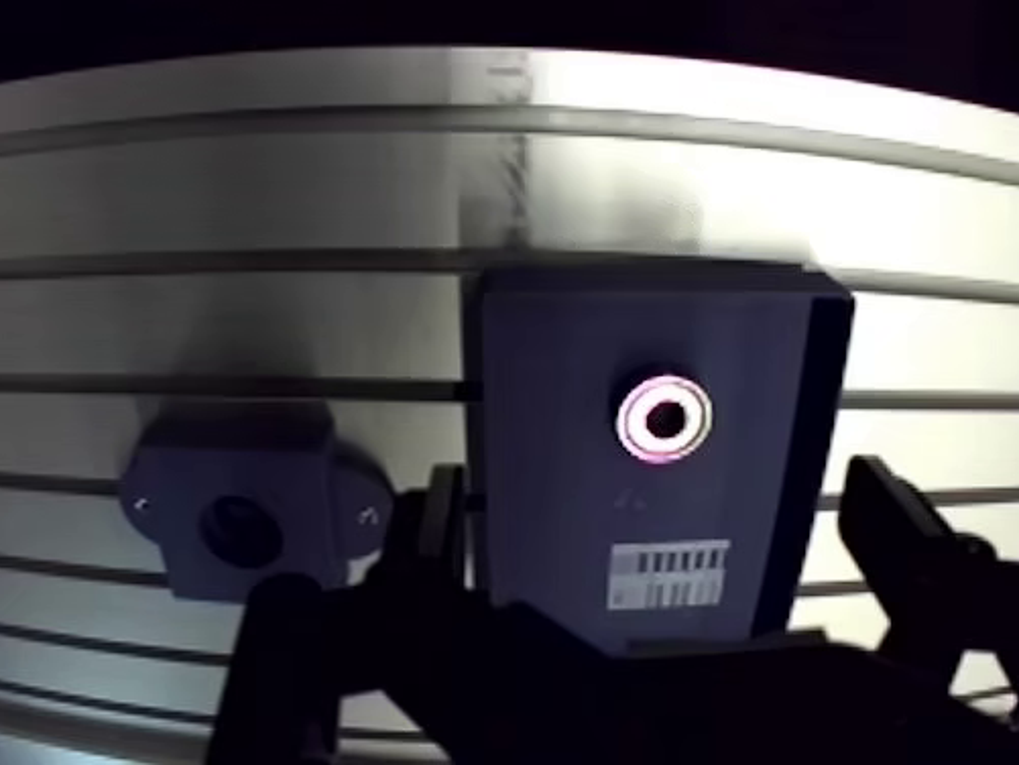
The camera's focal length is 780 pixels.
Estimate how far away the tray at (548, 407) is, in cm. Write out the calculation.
Actual span ≈ 13.6 cm
Edges: (468, 457), (824, 457)
Span in the image = 824 - 468 = 356 px
Distance from the camera = focal length * actual span / span in the image = 780 * 13.6 / 356 = 29.8 cm
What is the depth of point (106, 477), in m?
0.302
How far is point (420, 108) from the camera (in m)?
0.250
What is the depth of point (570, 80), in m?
0.240
